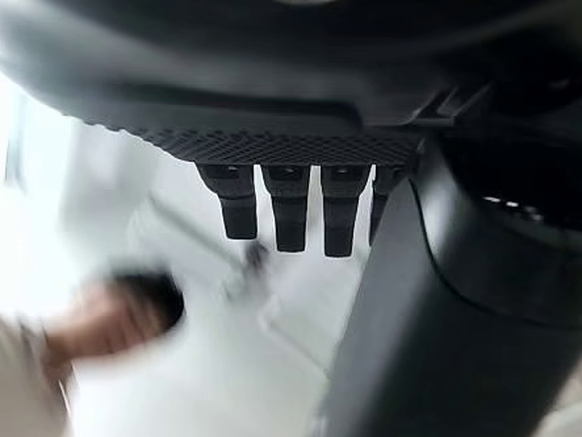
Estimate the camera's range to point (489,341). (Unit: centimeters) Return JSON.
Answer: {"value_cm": 6.1}
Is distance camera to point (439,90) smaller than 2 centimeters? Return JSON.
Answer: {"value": false}
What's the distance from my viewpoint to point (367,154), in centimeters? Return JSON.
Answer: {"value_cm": 8.0}
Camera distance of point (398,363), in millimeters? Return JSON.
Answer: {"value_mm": 70}
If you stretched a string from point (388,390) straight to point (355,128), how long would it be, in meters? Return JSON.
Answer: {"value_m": 0.049}
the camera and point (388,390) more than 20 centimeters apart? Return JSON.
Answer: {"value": false}
